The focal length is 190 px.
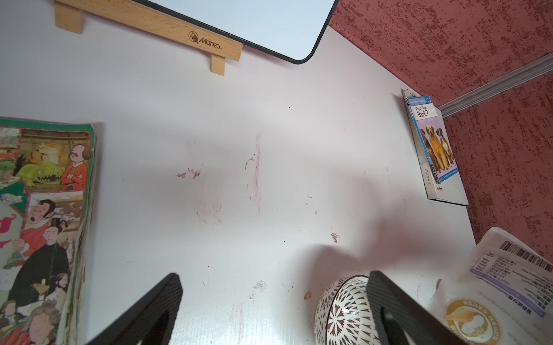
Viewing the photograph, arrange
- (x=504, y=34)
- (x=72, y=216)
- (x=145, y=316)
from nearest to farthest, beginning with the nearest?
1. (x=145, y=316)
2. (x=72, y=216)
3. (x=504, y=34)

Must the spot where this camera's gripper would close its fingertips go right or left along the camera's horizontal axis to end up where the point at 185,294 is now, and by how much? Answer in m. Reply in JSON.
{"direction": "left", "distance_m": 0.090}

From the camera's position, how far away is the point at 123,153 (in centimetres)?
20.3

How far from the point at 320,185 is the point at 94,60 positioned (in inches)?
12.83

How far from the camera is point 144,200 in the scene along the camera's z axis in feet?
0.659

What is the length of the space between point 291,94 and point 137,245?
0.302m

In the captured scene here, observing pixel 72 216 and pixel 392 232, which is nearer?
pixel 72 216

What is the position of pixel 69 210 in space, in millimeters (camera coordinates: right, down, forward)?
(-173, 31, 164)

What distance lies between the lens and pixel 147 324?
7.1 cm

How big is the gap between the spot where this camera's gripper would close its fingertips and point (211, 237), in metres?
0.148

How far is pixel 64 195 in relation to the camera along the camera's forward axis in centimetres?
16.5

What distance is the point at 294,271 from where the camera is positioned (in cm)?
26.2

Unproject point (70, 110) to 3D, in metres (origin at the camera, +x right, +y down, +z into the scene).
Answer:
(-0.200, -0.056, 0.190)

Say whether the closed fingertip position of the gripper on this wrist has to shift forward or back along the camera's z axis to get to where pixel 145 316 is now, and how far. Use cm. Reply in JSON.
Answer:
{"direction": "back", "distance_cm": 2.5}

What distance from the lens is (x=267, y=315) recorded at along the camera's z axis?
23.0 centimetres

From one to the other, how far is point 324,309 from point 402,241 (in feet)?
0.913

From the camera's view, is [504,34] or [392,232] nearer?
[392,232]

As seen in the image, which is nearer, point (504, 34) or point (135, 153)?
point (135, 153)

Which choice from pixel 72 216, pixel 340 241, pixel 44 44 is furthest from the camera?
pixel 340 241

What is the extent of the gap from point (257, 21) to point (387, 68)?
1.844ft

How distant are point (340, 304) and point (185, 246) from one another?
0.713ft

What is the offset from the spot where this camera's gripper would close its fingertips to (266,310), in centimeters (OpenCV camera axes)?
(-1.0, 10.5, 13.6)

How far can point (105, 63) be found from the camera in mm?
216

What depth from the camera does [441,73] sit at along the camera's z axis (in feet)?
2.062

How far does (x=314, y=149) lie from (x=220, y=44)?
20.3 cm

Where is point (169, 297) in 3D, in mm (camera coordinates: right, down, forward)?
(-46, 52, 85)

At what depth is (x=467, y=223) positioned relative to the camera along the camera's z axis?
57.6cm
